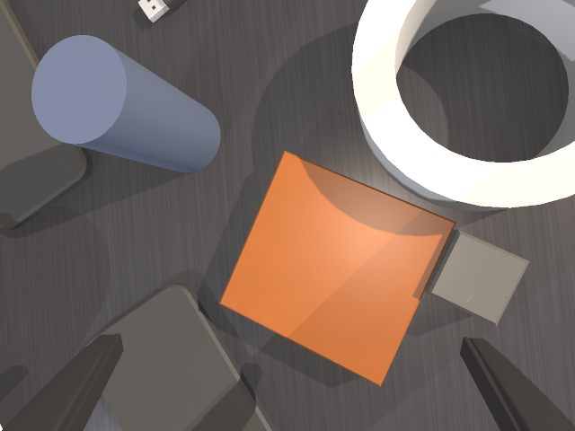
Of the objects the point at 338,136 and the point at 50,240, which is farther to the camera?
the point at 50,240

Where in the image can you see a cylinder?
(120, 107)

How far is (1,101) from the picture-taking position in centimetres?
24.8

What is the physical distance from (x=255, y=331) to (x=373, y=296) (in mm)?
68

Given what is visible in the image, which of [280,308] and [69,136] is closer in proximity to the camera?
[69,136]

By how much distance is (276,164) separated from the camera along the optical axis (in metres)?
0.220

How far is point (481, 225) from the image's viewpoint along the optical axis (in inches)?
7.80

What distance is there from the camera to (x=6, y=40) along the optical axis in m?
0.248

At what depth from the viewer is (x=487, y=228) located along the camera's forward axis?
0.198 m

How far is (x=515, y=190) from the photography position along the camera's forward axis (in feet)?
0.496

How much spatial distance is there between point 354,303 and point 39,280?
0.599ft

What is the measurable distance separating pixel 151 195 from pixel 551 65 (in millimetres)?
204

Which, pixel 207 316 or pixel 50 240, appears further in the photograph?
pixel 50 240

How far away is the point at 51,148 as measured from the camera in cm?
24.0

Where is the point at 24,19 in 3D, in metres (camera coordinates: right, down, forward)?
(-0.155, -0.116, 0.255)

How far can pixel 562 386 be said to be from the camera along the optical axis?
190mm

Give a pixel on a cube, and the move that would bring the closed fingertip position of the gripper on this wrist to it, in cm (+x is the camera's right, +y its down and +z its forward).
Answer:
(476, 277), offset (7.4, -1.3, 4.6)

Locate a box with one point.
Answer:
(336, 266)

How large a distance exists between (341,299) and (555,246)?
9.8 cm

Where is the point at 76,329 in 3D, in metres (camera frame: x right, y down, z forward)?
(-0.119, 0.065, 0.243)
